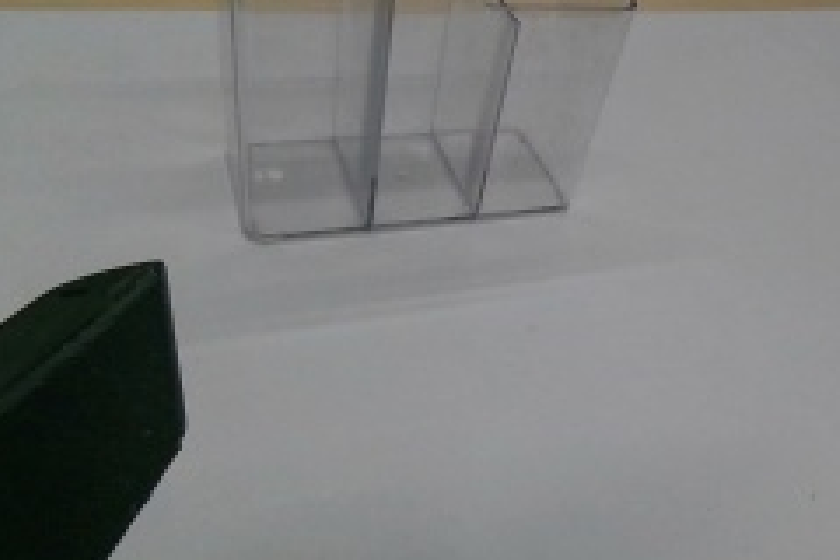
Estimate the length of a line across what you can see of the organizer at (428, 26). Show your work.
True span ~ 12.4 cm
Opposite edges: (225, 57), (624, 30)
Span in the image = sqrt((624 - 225)**2 + (57 - 30)**2) = 400 px
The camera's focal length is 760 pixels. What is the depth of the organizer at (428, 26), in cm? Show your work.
Depth = focal length * true span / span in the image = 760 * 12.4 / 400 = 23.6 cm
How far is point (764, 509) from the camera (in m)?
0.221
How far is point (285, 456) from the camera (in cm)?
20.4
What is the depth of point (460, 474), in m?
0.210
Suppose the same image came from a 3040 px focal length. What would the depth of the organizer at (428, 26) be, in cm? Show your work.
Depth = focal length * true span / span in the image = 3040 * 12.4 / 400 = 94.2 cm
